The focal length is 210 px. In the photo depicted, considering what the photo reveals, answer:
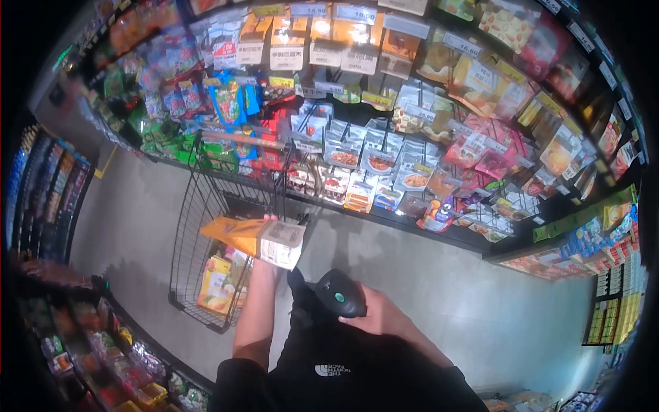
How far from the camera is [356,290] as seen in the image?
1.114ft

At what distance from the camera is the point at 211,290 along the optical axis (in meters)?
0.787

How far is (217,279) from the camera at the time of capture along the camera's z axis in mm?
816

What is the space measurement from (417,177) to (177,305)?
4.058ft

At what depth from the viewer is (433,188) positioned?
98.6cm

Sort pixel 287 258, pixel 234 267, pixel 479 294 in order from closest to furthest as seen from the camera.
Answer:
pixel 287 258 → pixel 234 267 → pixel 479 294

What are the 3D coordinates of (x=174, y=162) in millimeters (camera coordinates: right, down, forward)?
(-1400, -500, 1476)

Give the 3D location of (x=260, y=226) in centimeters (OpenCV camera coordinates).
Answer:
(-16.1, 1.8, 46.9)

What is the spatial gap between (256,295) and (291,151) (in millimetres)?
456

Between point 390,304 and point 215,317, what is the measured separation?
0.773 meters

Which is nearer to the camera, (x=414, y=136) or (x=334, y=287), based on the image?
(x=334, y=287)

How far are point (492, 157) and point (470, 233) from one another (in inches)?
31.55

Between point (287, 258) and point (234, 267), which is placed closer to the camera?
point (287, 258)

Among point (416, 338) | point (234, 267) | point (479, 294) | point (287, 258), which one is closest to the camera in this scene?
point (416, 338)

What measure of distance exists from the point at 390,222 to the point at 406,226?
0.407 ft

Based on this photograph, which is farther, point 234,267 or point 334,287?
point 234,267

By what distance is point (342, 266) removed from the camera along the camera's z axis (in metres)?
1.351

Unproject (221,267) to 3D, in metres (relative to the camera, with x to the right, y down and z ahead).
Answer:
(-0.491, 0.220, 0.852)

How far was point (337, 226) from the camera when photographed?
4.740ft

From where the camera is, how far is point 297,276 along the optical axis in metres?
1.332

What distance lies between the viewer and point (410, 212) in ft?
4.193

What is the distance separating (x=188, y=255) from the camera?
791 millimetres

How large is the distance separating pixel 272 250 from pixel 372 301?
0.222m
